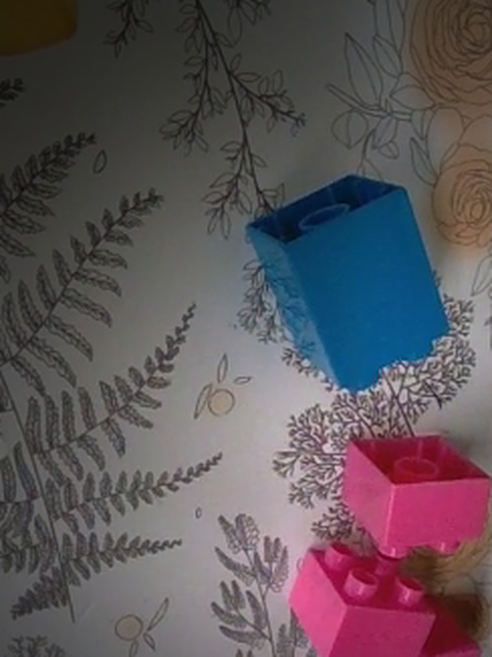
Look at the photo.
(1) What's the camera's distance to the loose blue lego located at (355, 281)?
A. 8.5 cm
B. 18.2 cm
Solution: B.
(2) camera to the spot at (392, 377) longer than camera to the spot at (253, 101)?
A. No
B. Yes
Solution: B.
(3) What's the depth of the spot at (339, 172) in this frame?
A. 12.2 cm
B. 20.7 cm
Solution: B.
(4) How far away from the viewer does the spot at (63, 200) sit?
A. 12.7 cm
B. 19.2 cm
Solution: B.
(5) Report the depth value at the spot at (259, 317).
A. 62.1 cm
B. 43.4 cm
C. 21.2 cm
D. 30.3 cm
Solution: C.
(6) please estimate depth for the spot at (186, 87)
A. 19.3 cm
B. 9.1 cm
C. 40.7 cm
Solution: A.
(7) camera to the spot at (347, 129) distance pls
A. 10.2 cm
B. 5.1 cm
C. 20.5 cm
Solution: C.
